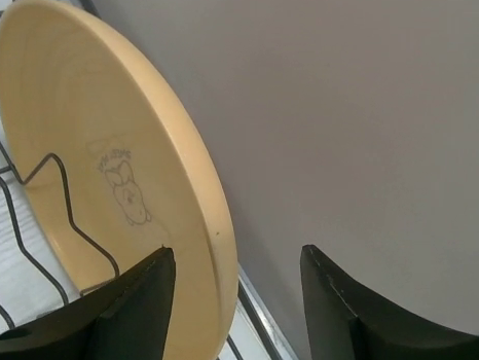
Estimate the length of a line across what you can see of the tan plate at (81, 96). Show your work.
Physical span ≈ 17.0 cm
Edges: (7, 10), (231, 316)
Apparent span = √((231 - 7)² + (316 - 10)²) = 379 px
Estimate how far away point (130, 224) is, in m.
0.234
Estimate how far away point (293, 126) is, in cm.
28.4
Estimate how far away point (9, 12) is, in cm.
18.3
